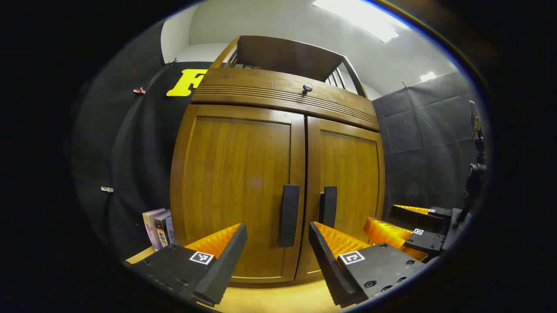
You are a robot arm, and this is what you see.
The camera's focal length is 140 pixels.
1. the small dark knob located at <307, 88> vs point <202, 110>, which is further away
small dark knob located at <307, 88>
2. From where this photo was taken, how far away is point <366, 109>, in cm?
37.5
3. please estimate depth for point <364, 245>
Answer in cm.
7.5
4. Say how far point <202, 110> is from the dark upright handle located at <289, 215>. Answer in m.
0.308
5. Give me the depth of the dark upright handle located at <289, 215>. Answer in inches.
9.3
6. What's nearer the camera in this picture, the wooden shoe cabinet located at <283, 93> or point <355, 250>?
point <355, 250>
